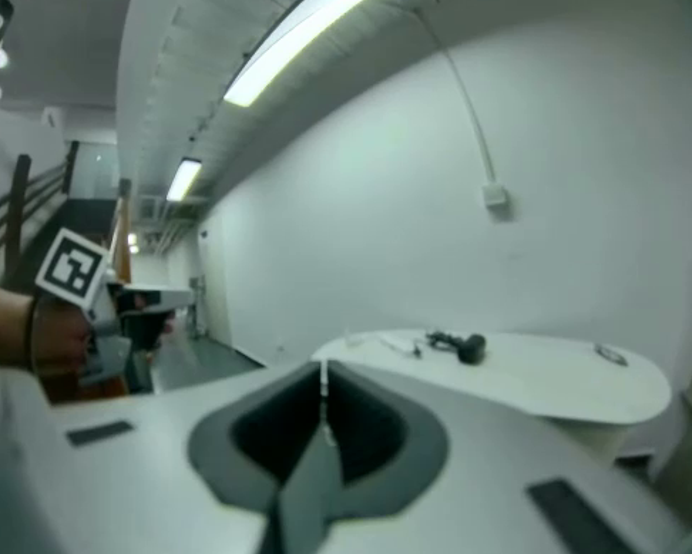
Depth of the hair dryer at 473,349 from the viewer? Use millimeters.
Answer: Roughly 639 mm.
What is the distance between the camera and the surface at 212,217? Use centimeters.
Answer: Maybe 282.4 cm.
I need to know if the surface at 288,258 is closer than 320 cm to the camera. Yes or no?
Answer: Yes.
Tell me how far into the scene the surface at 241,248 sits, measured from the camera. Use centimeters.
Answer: 223.0 cm.
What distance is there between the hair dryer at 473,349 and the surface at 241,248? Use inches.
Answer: I'd say 91.2 in.
